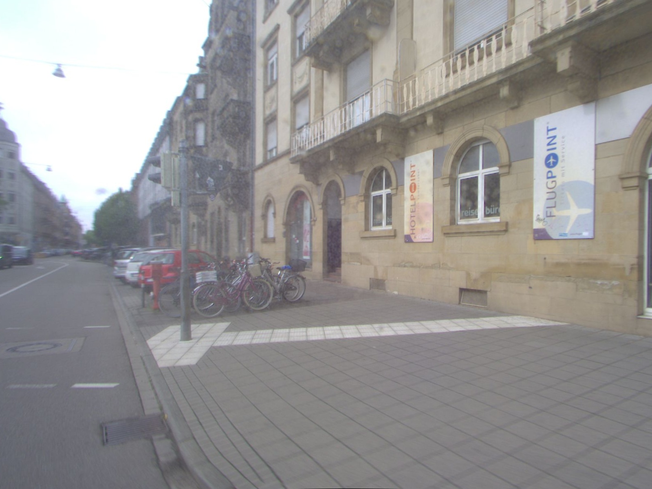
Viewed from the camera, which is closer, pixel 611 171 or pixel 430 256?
pixel 611 171

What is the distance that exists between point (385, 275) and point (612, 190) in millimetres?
6264

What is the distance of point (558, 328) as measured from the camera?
6.56 m

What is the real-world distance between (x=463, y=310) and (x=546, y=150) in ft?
11.3

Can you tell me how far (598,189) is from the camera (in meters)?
6.40

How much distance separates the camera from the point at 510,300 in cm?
783

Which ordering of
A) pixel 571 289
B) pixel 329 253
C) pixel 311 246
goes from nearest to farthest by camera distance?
1. pixel 571 289
2. pixel 329 253
3. pixel 311 246

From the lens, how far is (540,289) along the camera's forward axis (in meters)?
7.30

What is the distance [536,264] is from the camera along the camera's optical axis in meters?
7.36

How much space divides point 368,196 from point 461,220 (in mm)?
3826

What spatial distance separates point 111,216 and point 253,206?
198 ft

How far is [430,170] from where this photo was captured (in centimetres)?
987

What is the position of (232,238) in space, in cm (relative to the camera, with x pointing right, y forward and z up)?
(-588, 2572, 35)

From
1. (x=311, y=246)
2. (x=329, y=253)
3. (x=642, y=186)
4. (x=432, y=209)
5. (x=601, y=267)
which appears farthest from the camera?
(x=311, y=246)

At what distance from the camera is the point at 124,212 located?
72039 mm

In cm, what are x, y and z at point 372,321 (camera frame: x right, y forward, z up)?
(90, 770, -144)

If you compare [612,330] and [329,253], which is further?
[329,253]

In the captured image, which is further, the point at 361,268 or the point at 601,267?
the point at 361,268

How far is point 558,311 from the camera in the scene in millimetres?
6950

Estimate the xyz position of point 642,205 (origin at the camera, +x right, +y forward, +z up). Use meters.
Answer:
(4.84, 5.89, 0.58)

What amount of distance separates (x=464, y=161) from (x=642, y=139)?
12.5ft

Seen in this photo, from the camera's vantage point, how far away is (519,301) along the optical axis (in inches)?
302

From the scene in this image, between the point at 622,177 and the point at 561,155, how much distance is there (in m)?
1.16
